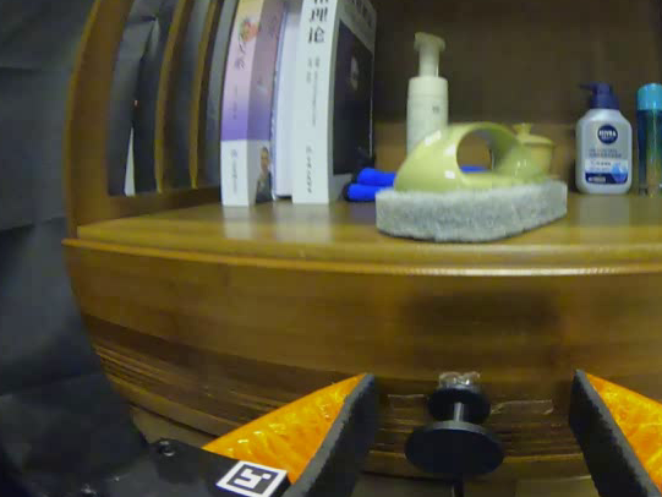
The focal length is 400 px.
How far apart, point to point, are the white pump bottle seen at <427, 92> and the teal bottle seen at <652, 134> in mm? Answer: 250 mm.
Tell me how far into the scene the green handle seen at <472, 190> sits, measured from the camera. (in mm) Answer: 160 mm.
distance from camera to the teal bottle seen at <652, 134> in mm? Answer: 303 mm.
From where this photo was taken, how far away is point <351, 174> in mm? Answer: 397 mm.
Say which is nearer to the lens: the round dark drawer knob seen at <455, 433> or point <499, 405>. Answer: The round dark drawer knob seen at <455, 433>.
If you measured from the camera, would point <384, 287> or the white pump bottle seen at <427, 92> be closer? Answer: Point <384, 287>.
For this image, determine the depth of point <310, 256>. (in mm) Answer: 176 mm.
